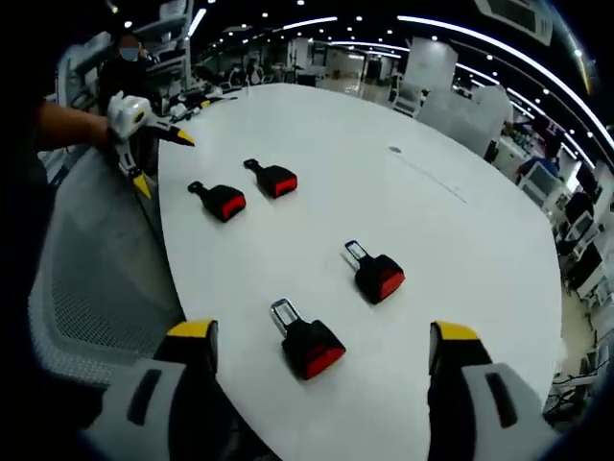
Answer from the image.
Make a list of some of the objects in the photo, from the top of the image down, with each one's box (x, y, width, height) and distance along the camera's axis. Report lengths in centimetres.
- white office chair: [392, 82, 30, 34], 226.0 cm
- black red seat belt buckle: [244, 158, 53, 40], 31.8 cm
- black red seat belt buckle: [188, 181, 59, 42], 27.3 cm
- black red seat belt buckle: [344, 240, 61, 64], 21.6 cm
- black red seat belt buckle: [271, 299, 75, 81], 16.2 cm

